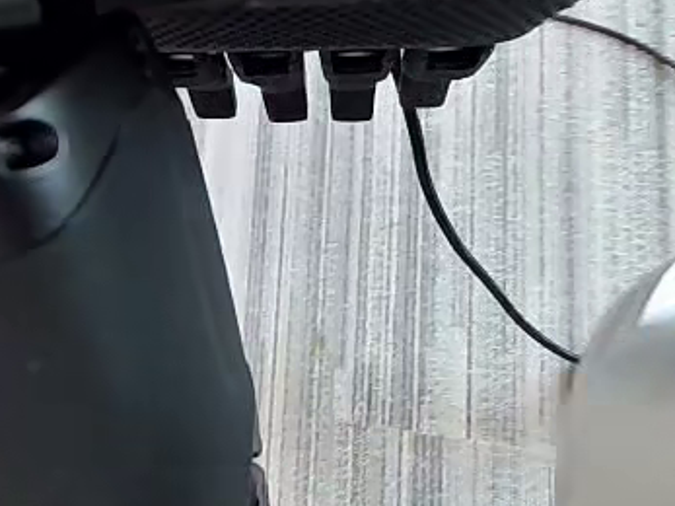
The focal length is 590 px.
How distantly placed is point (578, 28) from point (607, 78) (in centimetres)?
5.6

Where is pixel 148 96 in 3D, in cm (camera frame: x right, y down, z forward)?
(-1.8, -1.5, 5.5)

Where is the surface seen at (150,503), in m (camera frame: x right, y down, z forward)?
(-0.019, 0.026, 0.061)

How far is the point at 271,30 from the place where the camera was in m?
0.061

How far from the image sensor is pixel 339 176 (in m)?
0.645

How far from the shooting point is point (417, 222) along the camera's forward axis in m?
0.609

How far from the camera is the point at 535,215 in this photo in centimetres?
56.3

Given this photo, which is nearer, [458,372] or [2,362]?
[2,362]

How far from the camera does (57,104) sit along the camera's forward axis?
0.046 metres

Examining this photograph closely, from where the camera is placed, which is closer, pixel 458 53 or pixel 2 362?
pixel 2 362

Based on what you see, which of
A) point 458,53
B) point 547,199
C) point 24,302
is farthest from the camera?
point 547,199

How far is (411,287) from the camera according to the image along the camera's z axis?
2.004 feet

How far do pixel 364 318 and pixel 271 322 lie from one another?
115 mm

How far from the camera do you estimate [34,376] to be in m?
0.052

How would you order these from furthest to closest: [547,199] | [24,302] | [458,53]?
[547,199] → [458,53] → [24,302]

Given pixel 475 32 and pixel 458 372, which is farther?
pixel 458 372

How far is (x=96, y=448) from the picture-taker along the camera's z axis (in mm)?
57

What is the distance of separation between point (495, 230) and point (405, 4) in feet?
1.786

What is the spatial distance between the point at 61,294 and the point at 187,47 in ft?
0.109

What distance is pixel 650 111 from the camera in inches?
20.64

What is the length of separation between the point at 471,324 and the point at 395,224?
0.123m

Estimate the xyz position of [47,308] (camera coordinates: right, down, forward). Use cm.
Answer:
(-2.6, 0.5, 5.1)
